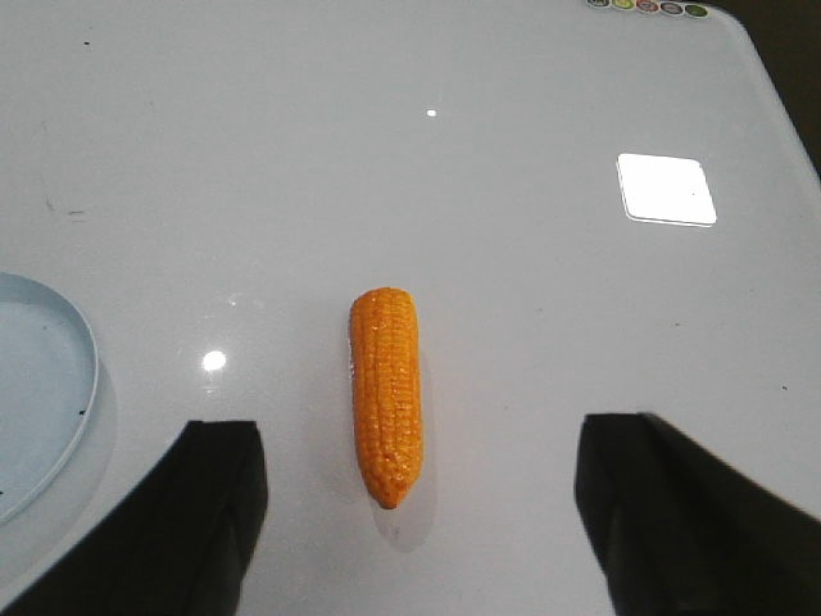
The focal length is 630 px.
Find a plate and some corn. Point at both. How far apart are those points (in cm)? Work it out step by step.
Plate: at (46, 340), depth ≈ 40.8 cm
Corn: at (382, 315), depth ≈ 38.7 cm
Difference across the image ≈ 21.6 cm
Depth difference = 40.8 - 38.7 = 2.1 cm
Straight-line distance = √(difference across the image² + depth difference²) = √(21.6² + 2.1²) = 21.7 cm
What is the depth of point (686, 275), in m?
0.486
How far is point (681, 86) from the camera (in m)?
0.638
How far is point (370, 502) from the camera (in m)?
0.362
